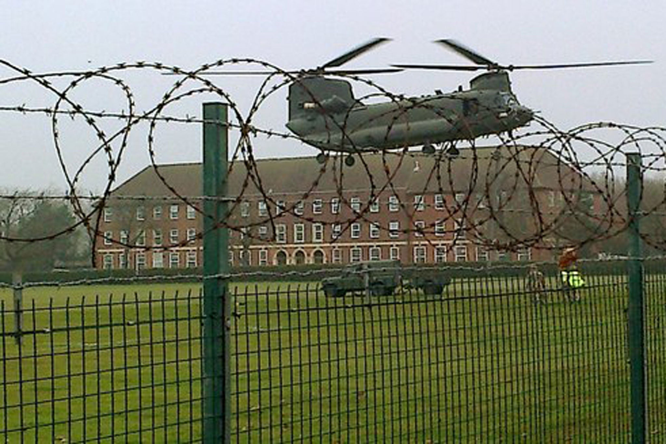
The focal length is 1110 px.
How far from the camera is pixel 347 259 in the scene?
1175 centimetres

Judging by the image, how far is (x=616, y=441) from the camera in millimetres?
8406

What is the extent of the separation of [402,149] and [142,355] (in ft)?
31.7

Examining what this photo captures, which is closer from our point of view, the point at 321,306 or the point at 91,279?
the point at 91,279

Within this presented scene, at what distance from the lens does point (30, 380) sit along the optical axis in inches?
192

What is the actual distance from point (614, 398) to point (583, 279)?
155cm

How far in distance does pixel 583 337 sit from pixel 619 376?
59cm

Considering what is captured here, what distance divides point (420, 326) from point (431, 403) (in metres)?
1.02

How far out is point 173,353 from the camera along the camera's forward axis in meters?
12.9

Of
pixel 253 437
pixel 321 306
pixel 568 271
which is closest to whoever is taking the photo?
pixel 321 306

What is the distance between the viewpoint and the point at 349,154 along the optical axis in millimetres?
5535

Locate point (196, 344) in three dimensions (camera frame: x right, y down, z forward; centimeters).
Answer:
(-68, 62, 556)

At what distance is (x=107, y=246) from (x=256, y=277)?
2.35 ft

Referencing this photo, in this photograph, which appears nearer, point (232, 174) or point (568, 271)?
point (232, 174)

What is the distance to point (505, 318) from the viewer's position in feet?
25.3

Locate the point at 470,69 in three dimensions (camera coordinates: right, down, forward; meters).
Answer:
(0.69, -0.77, 5.60)

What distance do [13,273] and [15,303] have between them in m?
0.18

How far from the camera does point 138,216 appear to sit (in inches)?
213

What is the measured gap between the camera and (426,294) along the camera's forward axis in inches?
271

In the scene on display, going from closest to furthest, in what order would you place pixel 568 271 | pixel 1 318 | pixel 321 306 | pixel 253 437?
pixel 1 318, pixel 321 306, pixel 568 271, pixel 253 437

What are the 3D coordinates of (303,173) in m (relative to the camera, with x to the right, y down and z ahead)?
(-0.19, -0.31, 6.99)

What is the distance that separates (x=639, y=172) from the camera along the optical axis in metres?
7.68

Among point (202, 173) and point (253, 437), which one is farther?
point (253, 437)
